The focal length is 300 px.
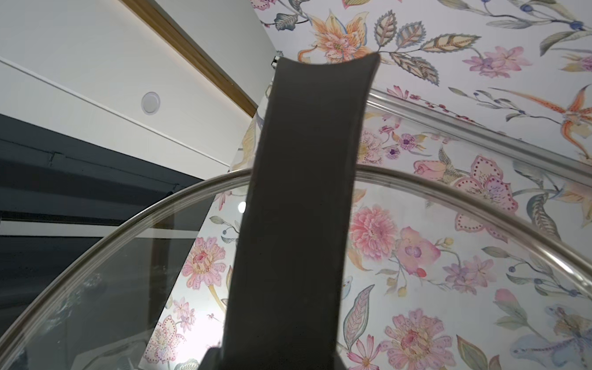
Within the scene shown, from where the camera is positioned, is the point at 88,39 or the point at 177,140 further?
the point at 177,140

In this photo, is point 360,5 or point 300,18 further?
point 300,18

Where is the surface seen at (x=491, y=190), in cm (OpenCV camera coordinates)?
(43.5, 1.4, 71.0)

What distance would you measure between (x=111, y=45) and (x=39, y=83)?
386 millimetres

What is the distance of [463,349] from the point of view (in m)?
0.681

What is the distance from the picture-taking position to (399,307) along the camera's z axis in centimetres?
73.1

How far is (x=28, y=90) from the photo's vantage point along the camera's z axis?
128.1 centimetres

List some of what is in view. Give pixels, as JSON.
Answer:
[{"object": "handle", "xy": [299, 215]}]

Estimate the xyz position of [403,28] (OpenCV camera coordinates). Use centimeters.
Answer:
(18.3, -25.4, 54.4)

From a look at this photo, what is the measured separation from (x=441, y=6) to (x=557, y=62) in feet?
0.578

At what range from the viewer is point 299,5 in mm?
636

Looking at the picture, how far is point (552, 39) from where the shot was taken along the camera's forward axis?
426mm

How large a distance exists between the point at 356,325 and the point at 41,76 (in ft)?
5.478

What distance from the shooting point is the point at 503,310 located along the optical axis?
26.48 inches

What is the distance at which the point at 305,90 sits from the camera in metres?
0.093

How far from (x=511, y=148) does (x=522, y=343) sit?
15.11 inches

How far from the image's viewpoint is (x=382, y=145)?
795 millimetres

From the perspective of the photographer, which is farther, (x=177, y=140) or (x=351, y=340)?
(x=177, y=140)
